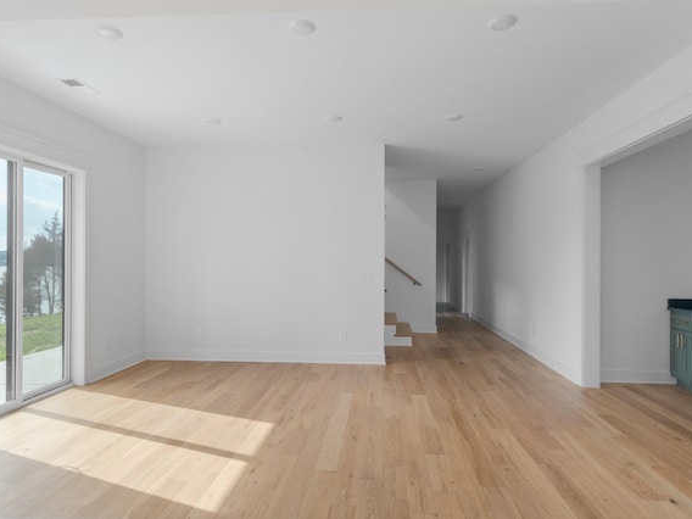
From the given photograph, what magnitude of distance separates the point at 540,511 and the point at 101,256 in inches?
189

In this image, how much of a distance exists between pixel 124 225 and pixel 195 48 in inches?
118

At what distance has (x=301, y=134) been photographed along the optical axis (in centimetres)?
499

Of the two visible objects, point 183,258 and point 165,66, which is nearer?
point 165,66

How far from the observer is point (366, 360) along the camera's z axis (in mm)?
5389

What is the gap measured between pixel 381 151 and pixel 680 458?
4.18 m

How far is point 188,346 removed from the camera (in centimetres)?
560

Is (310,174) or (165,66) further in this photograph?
(310,174)

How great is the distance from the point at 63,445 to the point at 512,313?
611 centimetres

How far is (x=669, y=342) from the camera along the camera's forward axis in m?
4.40

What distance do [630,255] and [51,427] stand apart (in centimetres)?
574

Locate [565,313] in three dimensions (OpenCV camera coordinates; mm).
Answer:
(2574, 633, 4795)

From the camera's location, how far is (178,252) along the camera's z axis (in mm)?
5625

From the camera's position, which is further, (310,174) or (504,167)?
(504,167)

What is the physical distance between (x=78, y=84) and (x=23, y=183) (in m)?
1.09

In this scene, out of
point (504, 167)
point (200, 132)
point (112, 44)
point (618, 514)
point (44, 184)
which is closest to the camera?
point (618, 514)

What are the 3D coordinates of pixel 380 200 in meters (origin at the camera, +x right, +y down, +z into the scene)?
(0.46, -0.77, 5.40)

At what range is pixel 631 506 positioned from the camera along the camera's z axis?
2.23m

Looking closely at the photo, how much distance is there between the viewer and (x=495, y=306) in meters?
7.84

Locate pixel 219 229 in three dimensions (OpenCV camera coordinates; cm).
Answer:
(-168, -40, 561)

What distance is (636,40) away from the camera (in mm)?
2741

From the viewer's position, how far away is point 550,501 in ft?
7.45

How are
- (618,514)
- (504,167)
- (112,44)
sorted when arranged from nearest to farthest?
1. (618,514)
2. (112,44)
3. (504,167)
